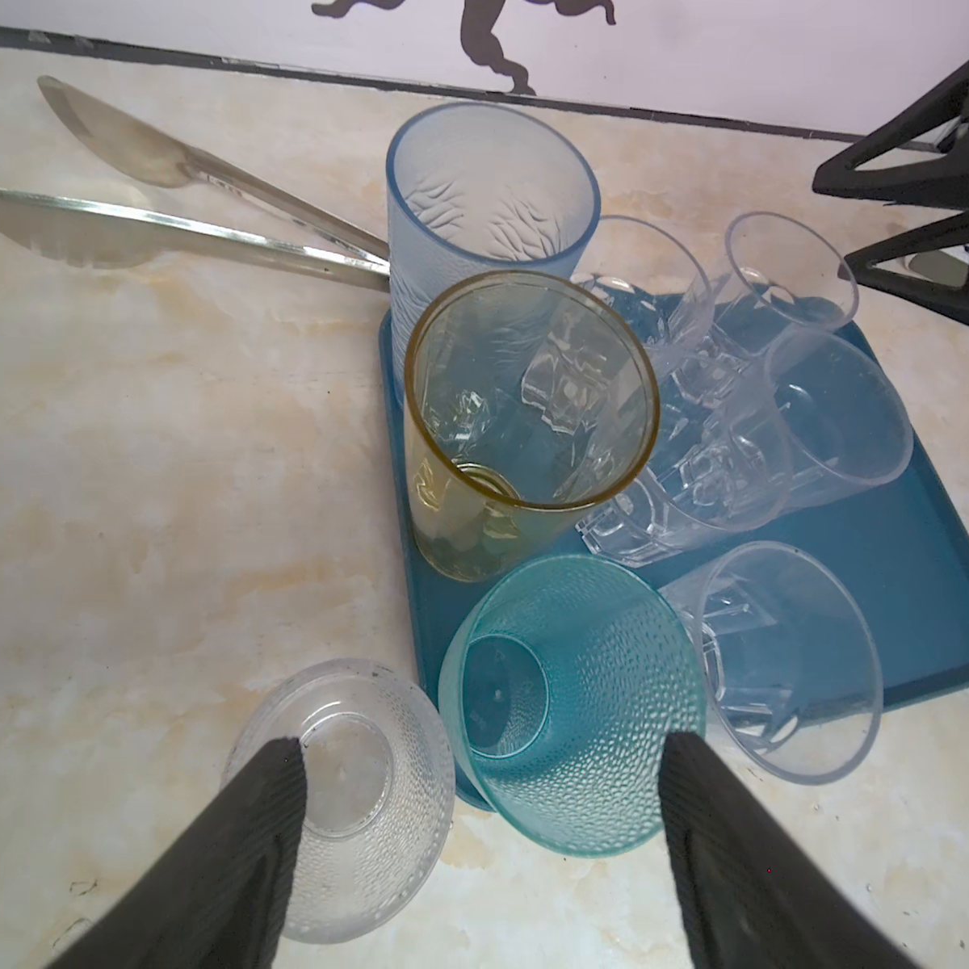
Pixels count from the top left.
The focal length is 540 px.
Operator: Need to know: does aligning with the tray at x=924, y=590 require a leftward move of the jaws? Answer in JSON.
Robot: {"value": false}
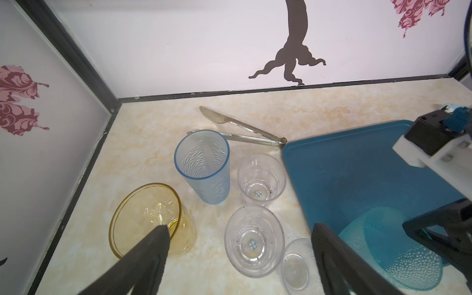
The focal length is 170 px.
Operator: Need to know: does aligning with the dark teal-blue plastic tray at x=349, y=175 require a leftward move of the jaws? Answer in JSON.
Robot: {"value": false}
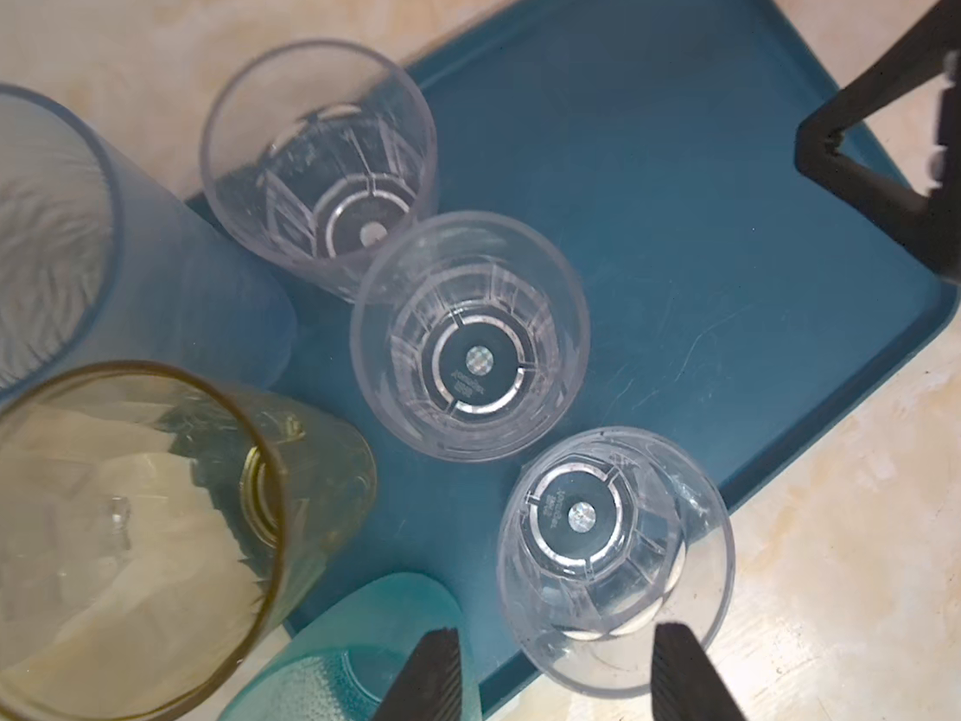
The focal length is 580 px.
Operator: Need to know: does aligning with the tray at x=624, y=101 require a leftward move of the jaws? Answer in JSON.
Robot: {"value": false}
